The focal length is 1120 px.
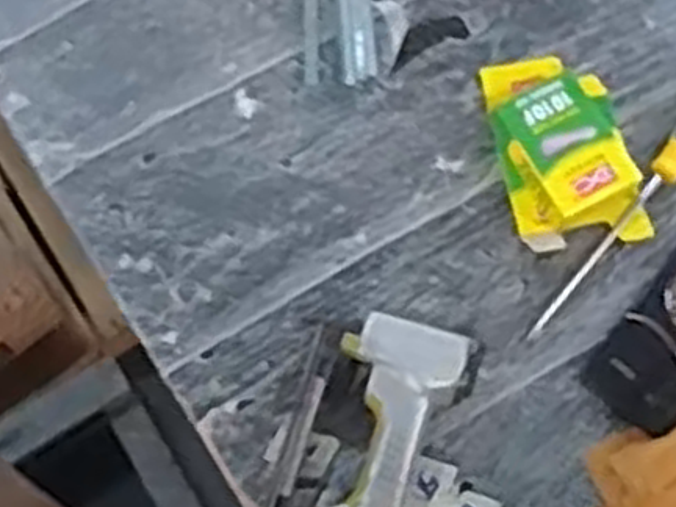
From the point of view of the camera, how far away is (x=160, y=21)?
95.9 cm

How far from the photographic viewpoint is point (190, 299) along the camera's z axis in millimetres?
897

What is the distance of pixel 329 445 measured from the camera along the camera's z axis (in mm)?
872

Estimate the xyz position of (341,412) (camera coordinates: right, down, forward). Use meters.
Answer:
(0.003, 0.123, 0.881)

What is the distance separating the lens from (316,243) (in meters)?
0.912

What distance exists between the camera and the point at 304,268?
35.75 inches

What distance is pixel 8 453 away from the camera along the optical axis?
4.840ft

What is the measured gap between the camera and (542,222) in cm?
91.4

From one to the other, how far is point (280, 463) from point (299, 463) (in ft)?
0.046

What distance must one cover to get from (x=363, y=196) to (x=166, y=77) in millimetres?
198

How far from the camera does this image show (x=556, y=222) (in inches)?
35.86

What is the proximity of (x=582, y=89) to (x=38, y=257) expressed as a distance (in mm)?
938

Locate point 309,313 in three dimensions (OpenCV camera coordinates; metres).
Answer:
(-0.023, 0.048, 0.901)

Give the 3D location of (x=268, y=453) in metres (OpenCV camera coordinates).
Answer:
(-0.053, 0.151, 0.865)

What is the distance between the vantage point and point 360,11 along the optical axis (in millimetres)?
964

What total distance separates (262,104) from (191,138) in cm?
6.6

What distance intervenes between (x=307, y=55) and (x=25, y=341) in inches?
29.54

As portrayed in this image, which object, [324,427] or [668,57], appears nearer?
[324,427]

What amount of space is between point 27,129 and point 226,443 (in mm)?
312
